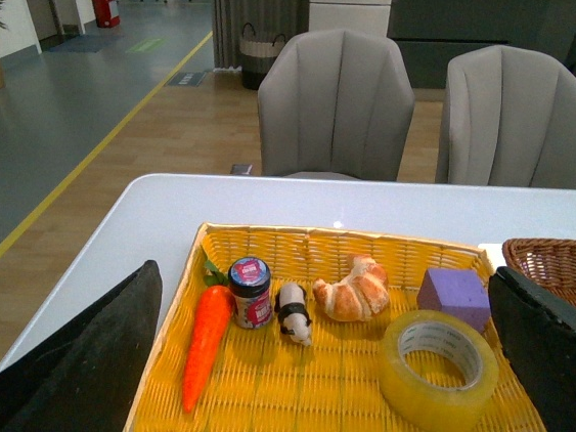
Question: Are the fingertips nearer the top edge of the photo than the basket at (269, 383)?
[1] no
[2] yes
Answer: 2

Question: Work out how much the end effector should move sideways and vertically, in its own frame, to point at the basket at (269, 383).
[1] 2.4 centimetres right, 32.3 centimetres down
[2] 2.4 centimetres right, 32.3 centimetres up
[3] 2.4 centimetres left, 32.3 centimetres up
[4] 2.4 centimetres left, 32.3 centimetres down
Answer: 4

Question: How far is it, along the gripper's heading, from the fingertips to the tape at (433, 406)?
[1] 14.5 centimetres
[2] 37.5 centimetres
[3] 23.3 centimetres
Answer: 1

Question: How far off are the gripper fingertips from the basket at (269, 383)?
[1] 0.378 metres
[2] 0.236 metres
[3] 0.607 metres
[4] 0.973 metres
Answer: 1

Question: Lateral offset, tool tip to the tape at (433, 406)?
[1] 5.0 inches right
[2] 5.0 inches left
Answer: 1

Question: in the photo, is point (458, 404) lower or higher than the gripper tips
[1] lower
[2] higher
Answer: 1

